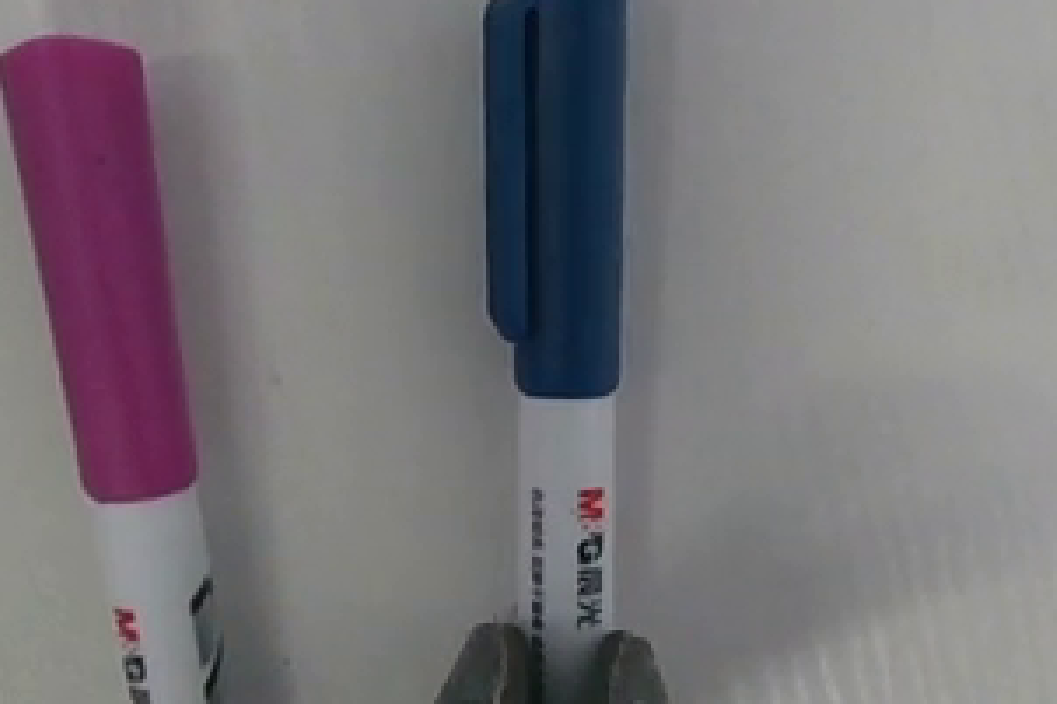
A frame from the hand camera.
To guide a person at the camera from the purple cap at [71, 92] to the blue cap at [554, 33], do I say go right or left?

Right.

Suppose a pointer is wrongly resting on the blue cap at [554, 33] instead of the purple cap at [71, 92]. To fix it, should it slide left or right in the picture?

Left.

